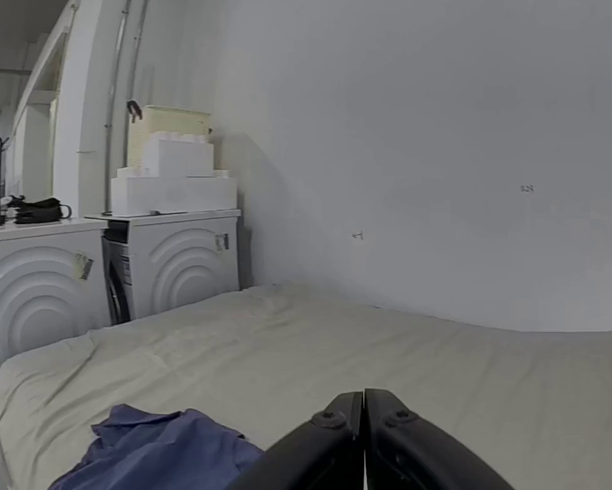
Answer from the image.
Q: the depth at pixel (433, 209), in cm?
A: About 118.0 cm.
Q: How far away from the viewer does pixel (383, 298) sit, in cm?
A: About 134.4 cm.
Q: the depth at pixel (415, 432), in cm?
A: About 7.5 cm.
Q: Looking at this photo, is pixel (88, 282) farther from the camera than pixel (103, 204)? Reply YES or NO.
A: NO.
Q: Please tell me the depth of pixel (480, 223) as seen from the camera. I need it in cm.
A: About 107.9 cm.
